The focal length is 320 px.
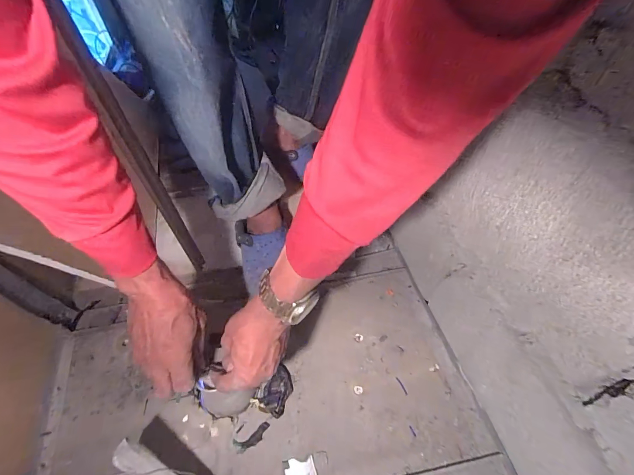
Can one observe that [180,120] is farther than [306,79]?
No

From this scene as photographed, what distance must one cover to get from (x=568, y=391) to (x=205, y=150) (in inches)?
21.24

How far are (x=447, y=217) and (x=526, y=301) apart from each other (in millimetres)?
171

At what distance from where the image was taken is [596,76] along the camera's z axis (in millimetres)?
278

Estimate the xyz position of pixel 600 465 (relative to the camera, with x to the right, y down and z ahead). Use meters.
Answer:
(0.308, 0.251, 0.356)

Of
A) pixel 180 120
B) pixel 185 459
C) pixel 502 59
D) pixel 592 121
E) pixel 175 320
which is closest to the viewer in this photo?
pixel 502 59

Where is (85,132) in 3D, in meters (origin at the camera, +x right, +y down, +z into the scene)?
(-0.181, -0.081, 0.247)

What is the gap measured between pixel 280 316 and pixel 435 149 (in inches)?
8.43

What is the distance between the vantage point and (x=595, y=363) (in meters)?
0.330

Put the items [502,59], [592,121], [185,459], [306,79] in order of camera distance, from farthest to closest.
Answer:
1. [306,79]
2. [185,459]
3. [592,121]
4. [502,59]

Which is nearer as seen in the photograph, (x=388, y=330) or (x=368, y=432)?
(x=368, y=432)

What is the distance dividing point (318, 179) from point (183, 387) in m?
0.300

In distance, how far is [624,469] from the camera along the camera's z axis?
13.10 inches

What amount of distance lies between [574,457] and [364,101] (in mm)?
474

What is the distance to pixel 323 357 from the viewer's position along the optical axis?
629 millimetres

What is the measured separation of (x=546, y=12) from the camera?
0.159 m

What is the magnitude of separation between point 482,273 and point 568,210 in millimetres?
169

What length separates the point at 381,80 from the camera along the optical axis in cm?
19.1

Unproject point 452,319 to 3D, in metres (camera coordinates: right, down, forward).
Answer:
(0.243, 0.150, 0.588)

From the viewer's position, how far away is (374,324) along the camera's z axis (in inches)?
26.37

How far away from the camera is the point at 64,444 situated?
0.543 metres

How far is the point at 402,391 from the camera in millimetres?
587

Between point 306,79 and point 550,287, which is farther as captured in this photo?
point 306,79
